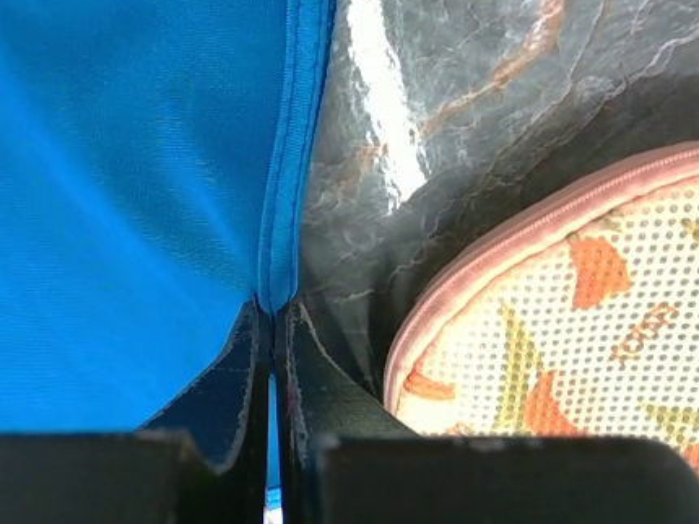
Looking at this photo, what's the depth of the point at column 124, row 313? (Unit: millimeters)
The camera is 201 millimeters from the point at column 124, row 313.
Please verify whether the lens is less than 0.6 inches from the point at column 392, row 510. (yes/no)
No.
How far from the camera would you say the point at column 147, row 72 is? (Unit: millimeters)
160 millimeters or so.
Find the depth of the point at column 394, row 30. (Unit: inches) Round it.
Looks like 7 inches.
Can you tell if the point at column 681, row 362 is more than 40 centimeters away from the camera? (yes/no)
No.
